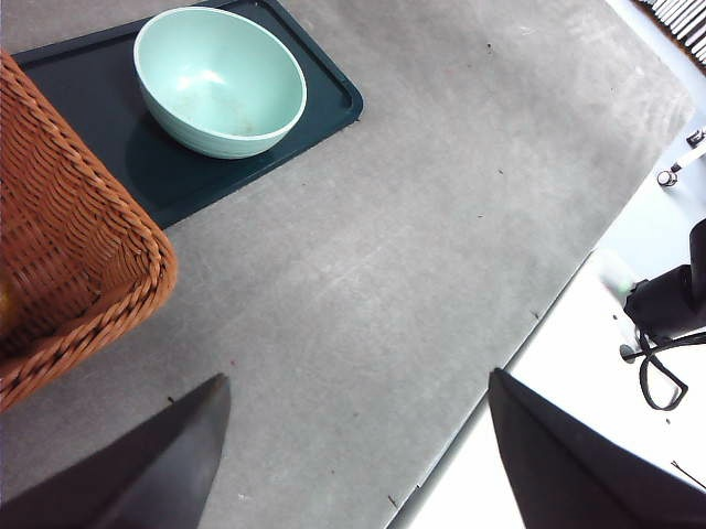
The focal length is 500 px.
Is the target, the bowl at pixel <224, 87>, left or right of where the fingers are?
left
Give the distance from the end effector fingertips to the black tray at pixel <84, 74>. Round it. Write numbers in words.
thirty-seven centimetres
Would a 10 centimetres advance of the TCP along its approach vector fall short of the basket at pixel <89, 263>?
yes
